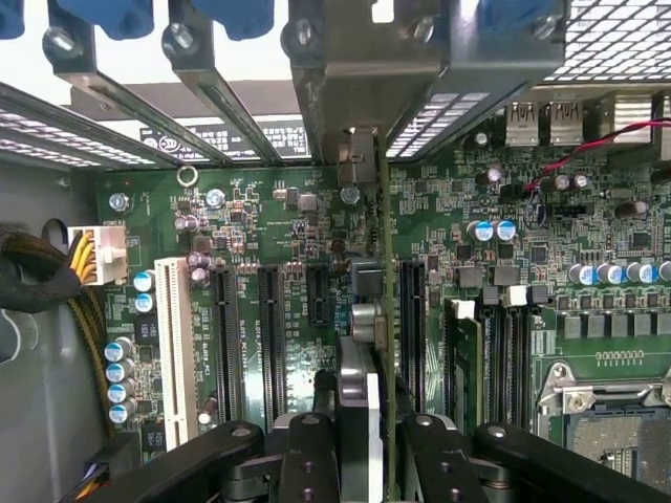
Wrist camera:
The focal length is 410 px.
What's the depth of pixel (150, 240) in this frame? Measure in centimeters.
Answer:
Roughly 17.8 centimeters from the viewpoint.
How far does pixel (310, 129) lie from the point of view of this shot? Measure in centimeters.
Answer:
Close to 11.5 centimeters.
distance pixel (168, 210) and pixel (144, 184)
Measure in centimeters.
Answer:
I get 1.5 centimeters.
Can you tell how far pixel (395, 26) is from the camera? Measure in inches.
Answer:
It's about 2.7 inches away.
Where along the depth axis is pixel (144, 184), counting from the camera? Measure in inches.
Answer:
Pixel (144, 184) sits about 7.0 inches away.
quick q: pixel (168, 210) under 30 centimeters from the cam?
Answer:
Yes
